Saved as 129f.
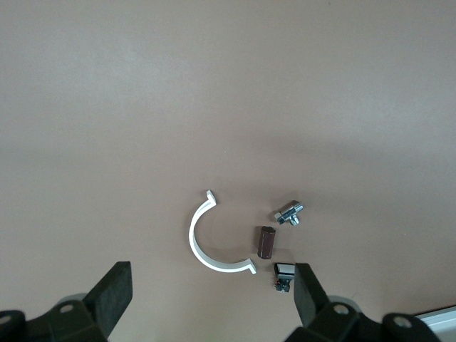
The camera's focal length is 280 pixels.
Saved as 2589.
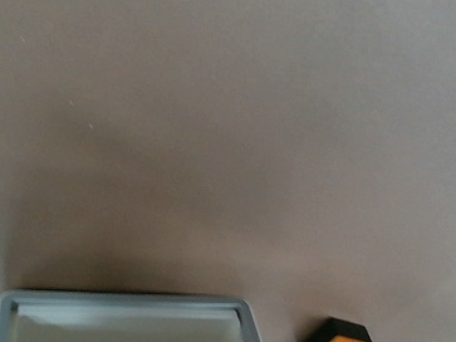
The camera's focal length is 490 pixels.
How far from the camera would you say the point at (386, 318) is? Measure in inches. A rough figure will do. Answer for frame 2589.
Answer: approx. 27 inches
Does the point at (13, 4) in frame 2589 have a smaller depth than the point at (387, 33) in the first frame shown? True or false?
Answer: true
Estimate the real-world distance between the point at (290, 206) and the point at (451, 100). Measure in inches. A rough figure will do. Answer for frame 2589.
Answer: approx. 7 inches
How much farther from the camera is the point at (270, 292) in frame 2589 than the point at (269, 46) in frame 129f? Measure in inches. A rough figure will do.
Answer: 4 inches
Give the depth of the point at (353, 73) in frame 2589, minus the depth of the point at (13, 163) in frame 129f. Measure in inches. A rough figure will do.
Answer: -4 inches
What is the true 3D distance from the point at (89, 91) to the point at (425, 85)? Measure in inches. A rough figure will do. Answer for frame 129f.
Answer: approx. 25 inches
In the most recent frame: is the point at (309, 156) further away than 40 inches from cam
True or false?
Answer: false
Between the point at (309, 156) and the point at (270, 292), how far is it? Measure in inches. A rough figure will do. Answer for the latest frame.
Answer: approx. 8 inches
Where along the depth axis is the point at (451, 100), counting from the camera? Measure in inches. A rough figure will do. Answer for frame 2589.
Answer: approx. 18 inches
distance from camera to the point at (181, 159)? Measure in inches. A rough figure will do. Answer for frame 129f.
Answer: approx. 21 inches
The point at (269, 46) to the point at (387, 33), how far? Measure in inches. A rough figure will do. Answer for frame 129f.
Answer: approx. 8 inches
